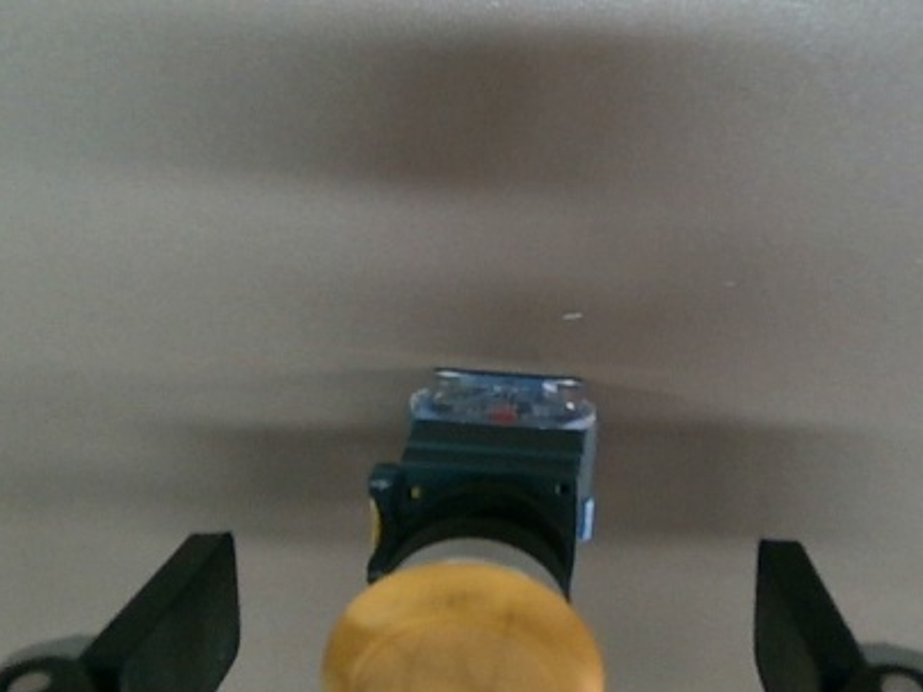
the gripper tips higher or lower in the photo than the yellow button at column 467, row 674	higher
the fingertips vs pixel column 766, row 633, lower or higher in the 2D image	higher
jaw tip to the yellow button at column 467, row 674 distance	1.8 inches
